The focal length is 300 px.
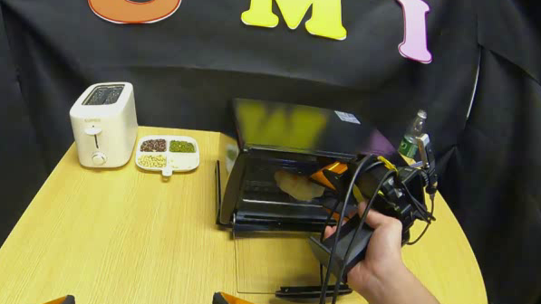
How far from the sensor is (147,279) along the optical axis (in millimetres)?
354

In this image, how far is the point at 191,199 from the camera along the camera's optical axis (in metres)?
0.537

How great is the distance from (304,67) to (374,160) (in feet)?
1.996

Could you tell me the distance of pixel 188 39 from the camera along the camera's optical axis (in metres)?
0.732

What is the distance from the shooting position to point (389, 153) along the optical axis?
1.646 feet

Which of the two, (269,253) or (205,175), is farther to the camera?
(205,175)

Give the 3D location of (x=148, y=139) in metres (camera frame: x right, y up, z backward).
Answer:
(-0.298, 0.038, -0.667)

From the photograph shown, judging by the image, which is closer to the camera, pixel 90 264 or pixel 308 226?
pixel 90 264

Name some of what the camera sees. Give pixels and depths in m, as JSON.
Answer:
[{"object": "electric oven", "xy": [288, 159], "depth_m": 0.426}, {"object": "little divided dish", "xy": [168, 153], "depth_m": 0.634}, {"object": "wooden bench", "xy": [134, 254], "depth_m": 0.385}, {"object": "white toaster", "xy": [103, 124], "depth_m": 0.484}]

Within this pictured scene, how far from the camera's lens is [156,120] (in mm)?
806

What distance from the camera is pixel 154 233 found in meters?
0.435

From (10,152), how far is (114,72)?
398 mm

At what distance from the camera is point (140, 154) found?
607 mm

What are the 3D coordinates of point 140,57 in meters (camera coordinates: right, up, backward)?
(-0.335, 0.310, -0.708)

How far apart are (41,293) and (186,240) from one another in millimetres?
255

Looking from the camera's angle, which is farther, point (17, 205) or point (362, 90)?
point (362, 90)

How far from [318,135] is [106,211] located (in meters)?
0.405

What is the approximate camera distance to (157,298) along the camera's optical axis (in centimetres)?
33.3
